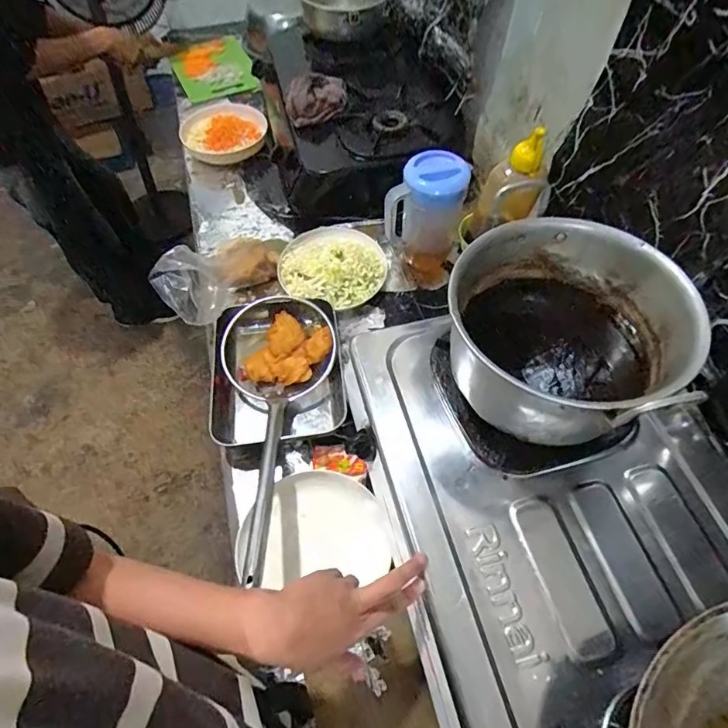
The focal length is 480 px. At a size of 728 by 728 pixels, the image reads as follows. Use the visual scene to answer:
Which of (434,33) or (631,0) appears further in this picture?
(434,33)

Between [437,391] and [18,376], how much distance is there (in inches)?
72.53

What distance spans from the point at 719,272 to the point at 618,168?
0.679 ft

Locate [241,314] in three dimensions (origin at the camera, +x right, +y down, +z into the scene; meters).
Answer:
(-0.199, -0.081, 0.772)

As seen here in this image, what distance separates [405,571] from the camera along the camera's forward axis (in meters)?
0.47

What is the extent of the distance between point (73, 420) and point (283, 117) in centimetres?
129.4

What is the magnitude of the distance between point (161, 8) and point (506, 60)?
4.754ft

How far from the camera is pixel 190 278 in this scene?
0.75 m

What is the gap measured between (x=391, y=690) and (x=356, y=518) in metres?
0.20

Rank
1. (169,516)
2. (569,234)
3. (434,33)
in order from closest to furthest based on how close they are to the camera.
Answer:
(569,234) → (434,33) → (169,516)

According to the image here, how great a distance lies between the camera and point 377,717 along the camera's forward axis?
1.699 feet

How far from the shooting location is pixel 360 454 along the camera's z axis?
610 millimetres

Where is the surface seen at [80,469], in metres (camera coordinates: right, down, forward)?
(-0.973, 0.363, 1.614)

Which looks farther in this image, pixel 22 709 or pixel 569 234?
pixel 569 234

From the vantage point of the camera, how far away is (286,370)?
0.75 m

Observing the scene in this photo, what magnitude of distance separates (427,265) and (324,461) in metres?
0.42

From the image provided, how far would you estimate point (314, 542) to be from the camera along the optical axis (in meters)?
0.63

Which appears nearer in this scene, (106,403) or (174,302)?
(174,302)

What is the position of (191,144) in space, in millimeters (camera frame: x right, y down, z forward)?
(-419, -533, 1160)

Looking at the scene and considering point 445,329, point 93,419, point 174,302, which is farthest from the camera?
point 93,419

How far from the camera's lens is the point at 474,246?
51.5 centimetres

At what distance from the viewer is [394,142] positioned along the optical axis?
938 millimetres

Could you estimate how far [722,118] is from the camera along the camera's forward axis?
51.4 centimetres
